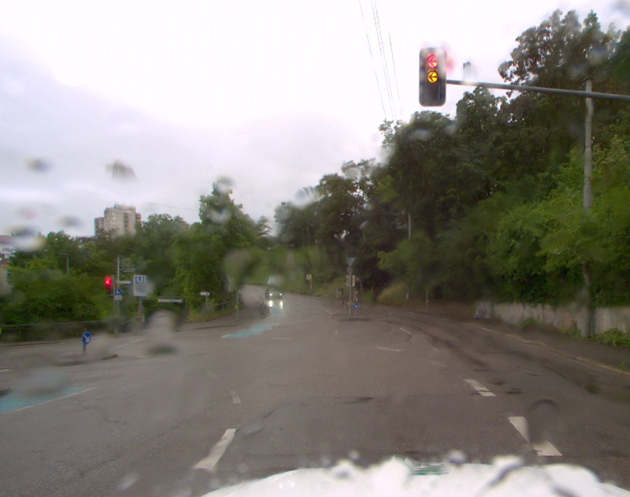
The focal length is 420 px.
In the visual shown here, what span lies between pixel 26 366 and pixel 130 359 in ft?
9.37

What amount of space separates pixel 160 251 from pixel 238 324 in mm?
60603

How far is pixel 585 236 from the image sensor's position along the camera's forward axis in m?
12.7

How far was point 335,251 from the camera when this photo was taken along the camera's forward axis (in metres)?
57.5

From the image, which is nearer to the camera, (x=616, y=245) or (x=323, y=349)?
(x=616, y=245)

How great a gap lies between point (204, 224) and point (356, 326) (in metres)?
23.4

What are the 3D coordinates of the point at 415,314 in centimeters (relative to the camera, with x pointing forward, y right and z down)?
(3257, 816, 518)

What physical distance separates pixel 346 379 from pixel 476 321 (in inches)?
673

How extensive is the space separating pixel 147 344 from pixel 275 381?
505 inches

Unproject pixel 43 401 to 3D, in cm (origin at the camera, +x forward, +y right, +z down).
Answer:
(838, -470, 275)

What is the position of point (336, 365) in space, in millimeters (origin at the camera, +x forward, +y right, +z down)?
(10347, 577, 2886)

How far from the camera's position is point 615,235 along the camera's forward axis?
10.5m

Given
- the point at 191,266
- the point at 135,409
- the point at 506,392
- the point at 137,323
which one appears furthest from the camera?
the point at 191,266

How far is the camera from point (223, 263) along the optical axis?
122 feet

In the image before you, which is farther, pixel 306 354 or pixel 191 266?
pixel 191 266

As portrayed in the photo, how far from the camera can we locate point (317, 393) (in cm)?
717

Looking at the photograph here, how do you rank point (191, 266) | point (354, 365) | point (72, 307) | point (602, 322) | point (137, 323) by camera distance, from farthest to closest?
point (191, 266)
point (137, 323)
point (72, 307)
point (602, 322)
point (354, 365)

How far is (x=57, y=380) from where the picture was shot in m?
11.1

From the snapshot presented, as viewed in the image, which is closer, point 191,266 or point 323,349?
point 323,349

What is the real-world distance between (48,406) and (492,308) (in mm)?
22738

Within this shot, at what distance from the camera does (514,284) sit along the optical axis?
20.5 metres

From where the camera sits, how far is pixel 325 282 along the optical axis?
6991 centimetres

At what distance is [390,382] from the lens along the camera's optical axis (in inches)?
301
